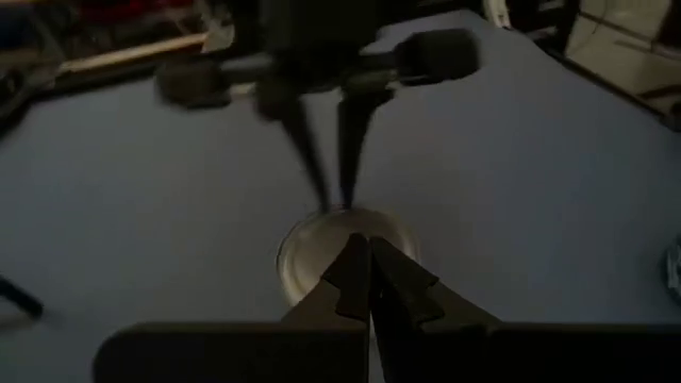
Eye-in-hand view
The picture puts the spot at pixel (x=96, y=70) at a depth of 22.9 in.
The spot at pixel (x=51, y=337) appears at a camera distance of 9.1 in.
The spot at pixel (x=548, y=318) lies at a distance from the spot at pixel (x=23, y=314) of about 14.0 in.
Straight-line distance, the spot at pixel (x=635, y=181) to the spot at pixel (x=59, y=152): 23.5 in.
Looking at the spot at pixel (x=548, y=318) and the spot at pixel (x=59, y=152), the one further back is the spot at pixel (x=59, y=152).
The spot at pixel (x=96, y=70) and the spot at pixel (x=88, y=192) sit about 13.8 in from each other.
